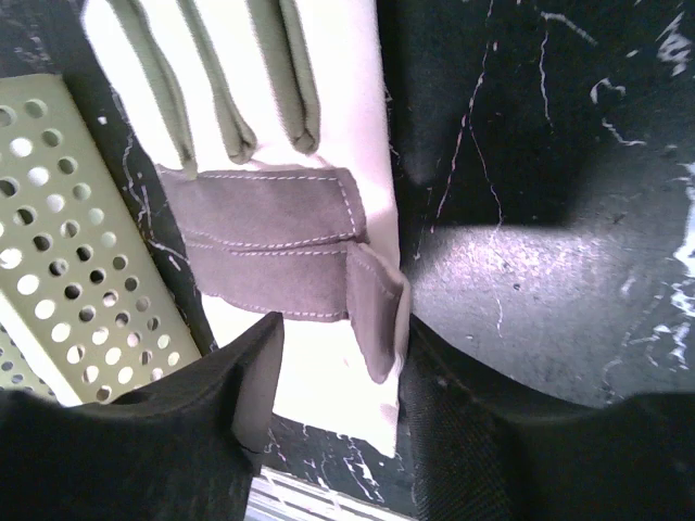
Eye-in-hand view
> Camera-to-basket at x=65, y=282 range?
~22.0 centimeters
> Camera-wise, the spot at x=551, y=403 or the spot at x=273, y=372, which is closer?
the spot at x=551, y=403
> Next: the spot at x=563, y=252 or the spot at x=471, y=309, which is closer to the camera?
the spot at x=563, y=252
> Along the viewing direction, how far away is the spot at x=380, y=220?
~16.8 centimeters
